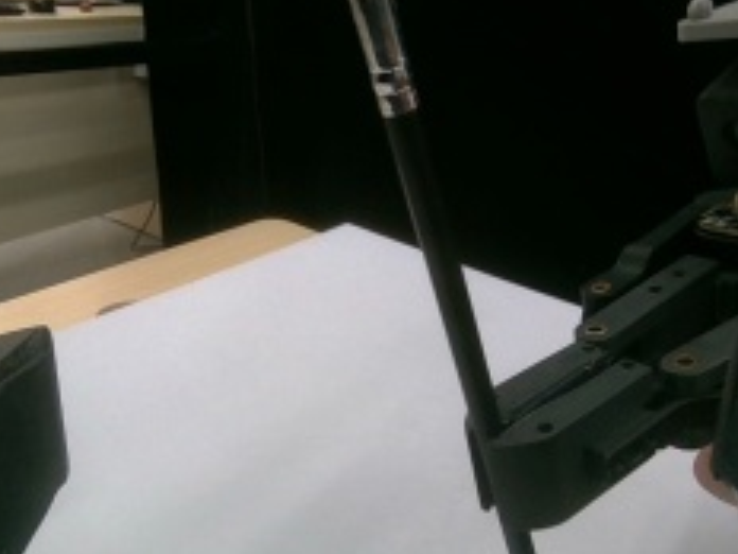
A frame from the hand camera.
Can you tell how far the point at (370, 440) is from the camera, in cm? 38.2 centimetres.
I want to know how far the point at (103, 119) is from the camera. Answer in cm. 167.8 centimetres.
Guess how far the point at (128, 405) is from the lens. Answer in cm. 38.5 centimetres.
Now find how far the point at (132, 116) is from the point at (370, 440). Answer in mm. 1582 millimetres.
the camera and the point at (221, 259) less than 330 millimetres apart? No.
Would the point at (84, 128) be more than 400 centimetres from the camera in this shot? No.
